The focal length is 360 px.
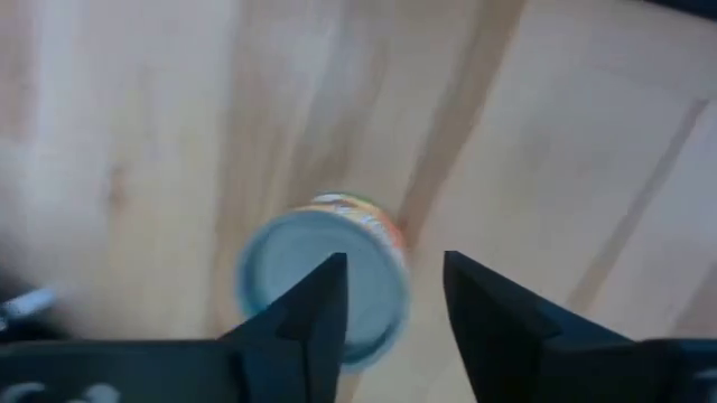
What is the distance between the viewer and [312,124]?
157mm

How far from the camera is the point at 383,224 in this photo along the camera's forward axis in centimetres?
15.6

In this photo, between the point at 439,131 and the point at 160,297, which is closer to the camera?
the point at 439,131

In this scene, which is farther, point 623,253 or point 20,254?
point 20,254

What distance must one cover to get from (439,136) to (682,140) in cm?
9.0

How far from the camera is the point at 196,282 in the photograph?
188 millimetres

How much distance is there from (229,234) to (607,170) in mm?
169

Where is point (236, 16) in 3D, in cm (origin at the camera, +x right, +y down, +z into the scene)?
(-5.2, -7.9, 15.1)

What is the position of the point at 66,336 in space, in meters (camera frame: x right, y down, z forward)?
(-0.174, 0.077, 0.212)

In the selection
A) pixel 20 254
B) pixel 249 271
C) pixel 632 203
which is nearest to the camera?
pixel 632 203

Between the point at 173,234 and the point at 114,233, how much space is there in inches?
1.34

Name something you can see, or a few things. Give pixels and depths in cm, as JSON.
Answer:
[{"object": "single silver-topped can", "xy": [287, 260], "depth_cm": 17.0}]

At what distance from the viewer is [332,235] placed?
161 millimetres

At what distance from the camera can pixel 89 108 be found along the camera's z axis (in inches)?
6.78

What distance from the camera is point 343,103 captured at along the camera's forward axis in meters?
0.15

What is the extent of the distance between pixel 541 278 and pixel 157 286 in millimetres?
192

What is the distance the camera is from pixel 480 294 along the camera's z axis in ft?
0.26

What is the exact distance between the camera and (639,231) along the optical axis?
14.7cm
